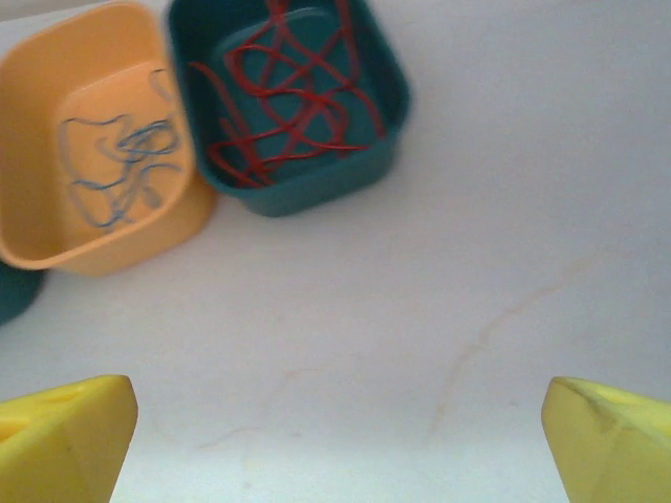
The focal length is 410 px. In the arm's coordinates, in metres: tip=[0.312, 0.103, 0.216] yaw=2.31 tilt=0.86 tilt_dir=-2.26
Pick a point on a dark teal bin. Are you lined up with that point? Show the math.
Dark teal bin: at (19, 285)
Spot straight below the gripper: (383, 410)
Gap right in the image ≈ -0.289 m
Gap up in the image ≈ 0.091 m
Image right, in the arm's axes = (cos(yaw), sin(yaw)) = (cos(2.31), sin(2.31)) = (-0.674, 0.739)
Image up, in the arm's axes = (-sin(yaw), cos(yaw)) = (-0.739, -0.674)
Move = gap right × image right + gap up × image up = -0.289 × (-0.674, 0.739) + 0.091 × (-0.739, -0.674) = (0.128, -0.275) m
Goal = tip + move = (0.312, 0.103) + (0.128, -0.275) = (0.440, -0.172) m
Distance to move = √(0.128² + (-0.275)²) = 0.303 m
Lined up (within 0.02 m)? 0.303 ≥ 0.02, so no
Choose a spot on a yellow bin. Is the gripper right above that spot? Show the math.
Yellow bin: at (103, 191)
Spot straight below the gripper: (383, 410)
Gap right in the image ≈ -0.251 m
Gap up in the image ≈ 0.186 m
Image right, in the arm's axes = (cos(yaw), sin(yaw)) = (cos(2.31), sin(2.31)) = (-0.674, 0.739)
Image up, in the arm's axes = (-sin(yaw), cos(yaw)) = (-0.739, -0.674)
Move = gap right × image right + gap up × image up = -0.251 × (-0.674, 0.739) + 0.186 × (-0.739, -0.674) = (0.032, -0.311) m
Goal = tip + move = (0.312, 0.103) + (0.032, -0.311) = (0.344, -0.208) m
Distance to move = √(0.032² + (-0.311)²) = 0.313 m
Lined up (within 0.02 m)? 0.313 ≥ 0.02, so no
